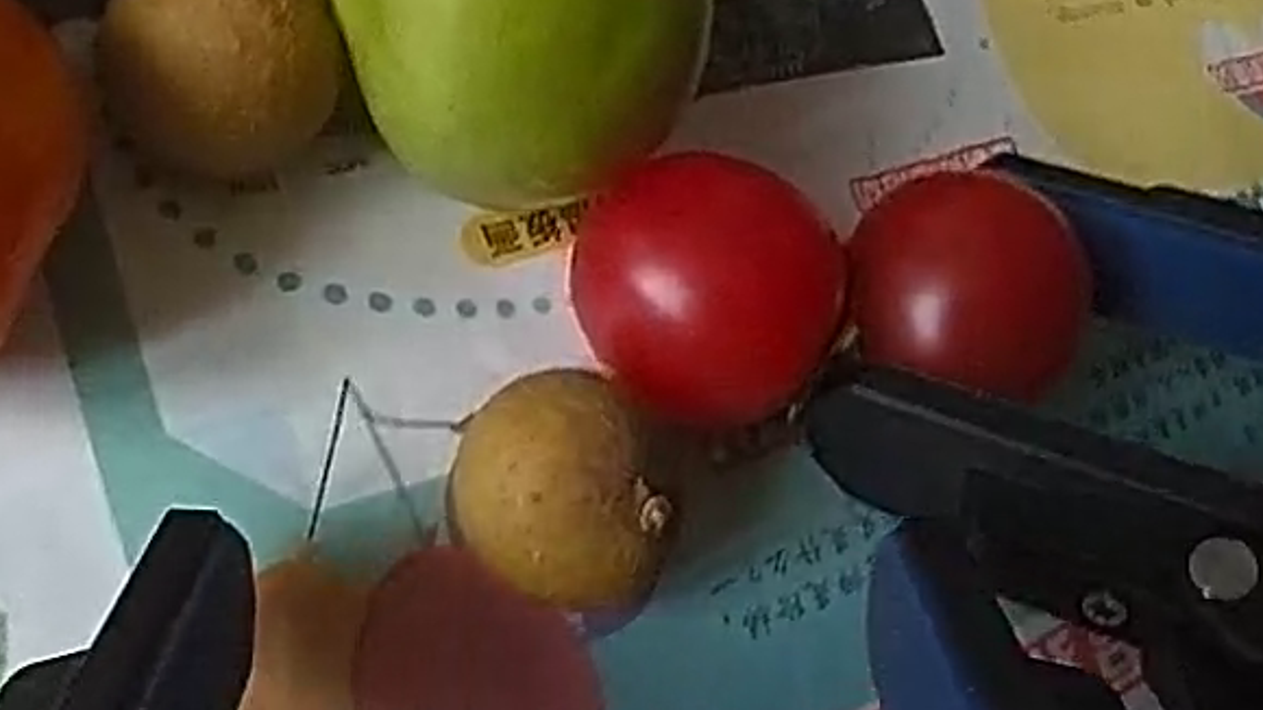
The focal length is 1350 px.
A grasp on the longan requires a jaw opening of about 24 mm.
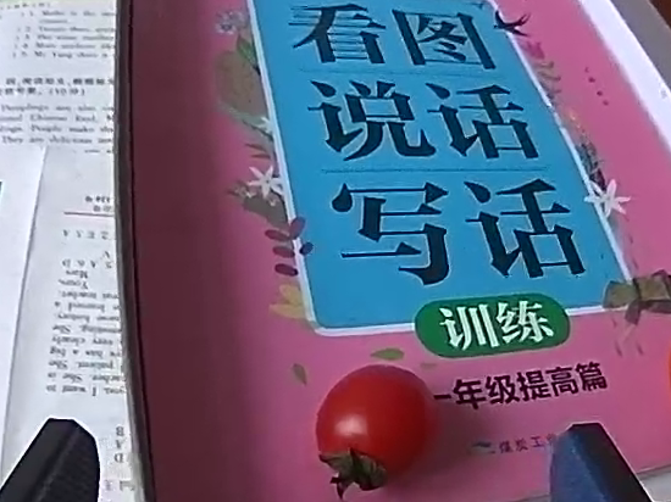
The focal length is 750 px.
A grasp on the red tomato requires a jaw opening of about 30 mm.
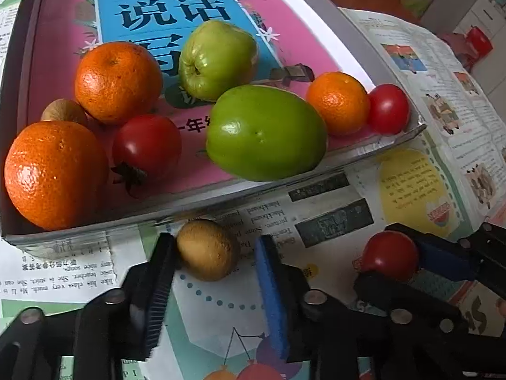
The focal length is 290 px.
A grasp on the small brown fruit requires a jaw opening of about 27 mm.
